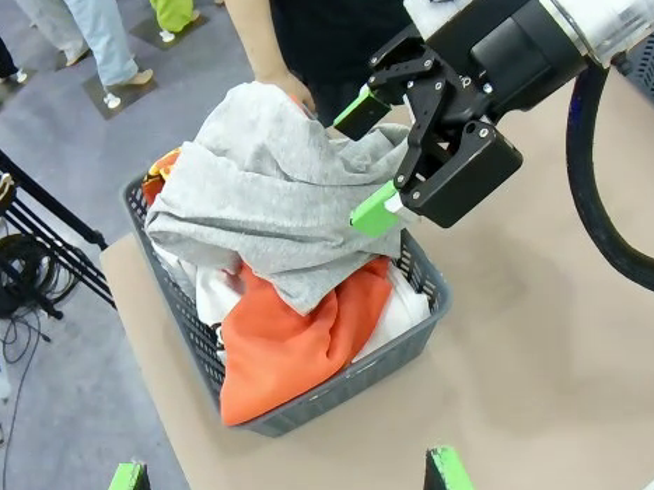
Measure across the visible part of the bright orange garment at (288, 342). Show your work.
Actual size: about 12.5 cm
Edges: (225, 346), (369, 337)
Size in pixels = sqrt((369 - 225)^2 + (346 - 337)^2) = 144 px
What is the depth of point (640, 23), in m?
0.179
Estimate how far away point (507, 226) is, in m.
0.560
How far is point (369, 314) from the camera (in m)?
0.435
